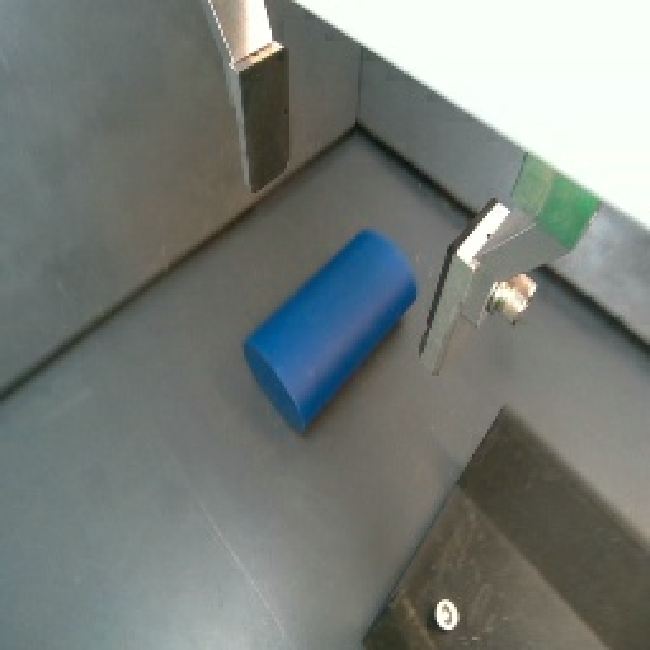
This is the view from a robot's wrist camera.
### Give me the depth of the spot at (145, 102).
The depth is 10.3 inches.

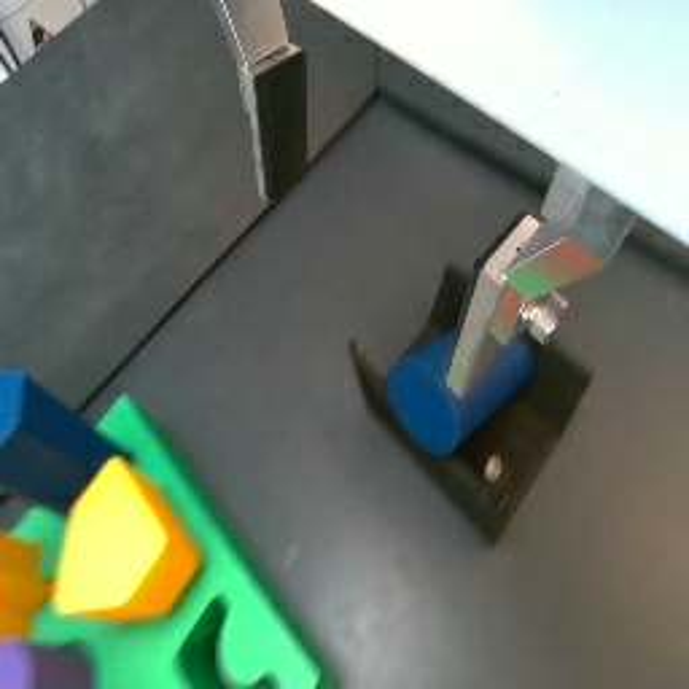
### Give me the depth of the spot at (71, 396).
The depth is 16.0 inches.

